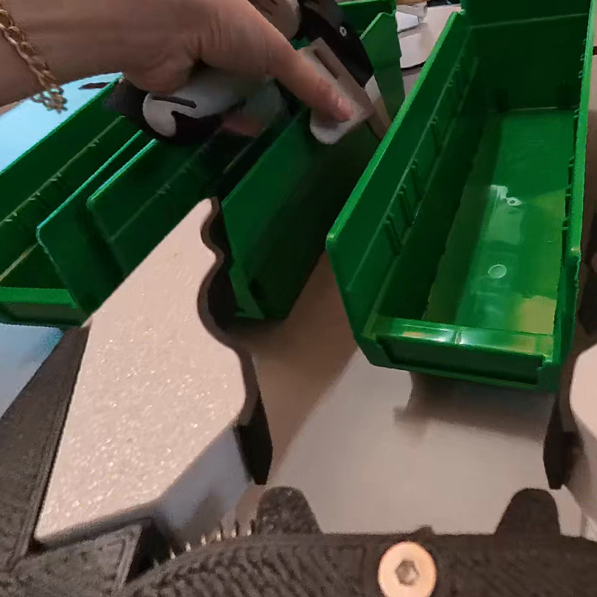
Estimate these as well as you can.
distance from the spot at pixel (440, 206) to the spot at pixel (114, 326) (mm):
251
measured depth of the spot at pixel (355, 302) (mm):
229
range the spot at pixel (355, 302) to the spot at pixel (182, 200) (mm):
152
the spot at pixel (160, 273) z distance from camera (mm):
106
